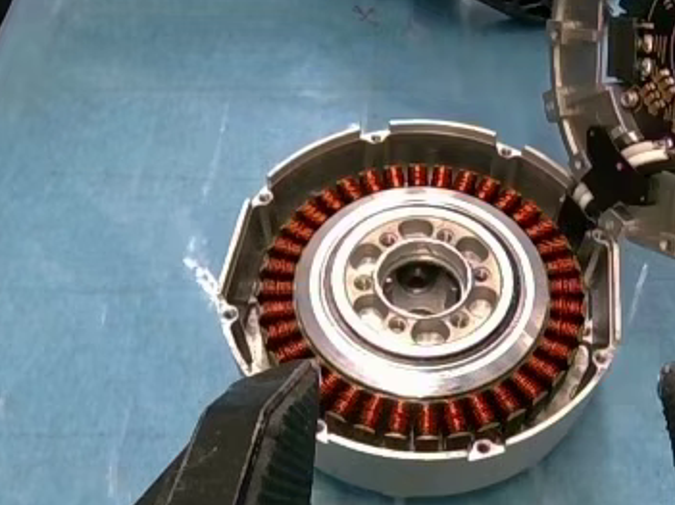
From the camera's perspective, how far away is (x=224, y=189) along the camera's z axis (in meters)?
0.233

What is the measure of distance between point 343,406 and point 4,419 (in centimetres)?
9.1

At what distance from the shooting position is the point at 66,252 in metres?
0.222

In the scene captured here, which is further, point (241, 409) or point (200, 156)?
point (200, 156)

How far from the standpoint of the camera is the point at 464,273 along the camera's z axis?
17.6 cm

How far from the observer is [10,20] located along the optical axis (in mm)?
292

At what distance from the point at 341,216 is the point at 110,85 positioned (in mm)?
118

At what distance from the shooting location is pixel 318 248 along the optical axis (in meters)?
0.183

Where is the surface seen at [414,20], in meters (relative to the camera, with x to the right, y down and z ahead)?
(0.028, -0.082, 0.274)

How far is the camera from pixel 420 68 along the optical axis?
0.849 feet

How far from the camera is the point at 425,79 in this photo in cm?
25.5

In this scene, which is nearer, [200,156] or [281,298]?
[281,298]

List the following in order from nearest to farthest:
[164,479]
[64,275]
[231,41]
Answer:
[164,479]
[64,275]
[231,41]

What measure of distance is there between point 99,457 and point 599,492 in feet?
0.393

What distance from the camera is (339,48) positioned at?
267 mm

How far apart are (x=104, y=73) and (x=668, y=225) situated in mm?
195

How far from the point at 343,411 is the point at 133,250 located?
93 millimetres

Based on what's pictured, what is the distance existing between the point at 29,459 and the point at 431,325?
0.336 ft

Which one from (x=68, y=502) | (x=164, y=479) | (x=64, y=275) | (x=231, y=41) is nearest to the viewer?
(x=164, y=479)

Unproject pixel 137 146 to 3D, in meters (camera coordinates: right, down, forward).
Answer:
(-0.062, -0.033, 0.247)

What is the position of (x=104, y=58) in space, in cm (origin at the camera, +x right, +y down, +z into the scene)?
(-8.0, -6.7, 27.4)

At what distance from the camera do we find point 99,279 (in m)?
0.216

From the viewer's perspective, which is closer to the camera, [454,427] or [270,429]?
[270,429]
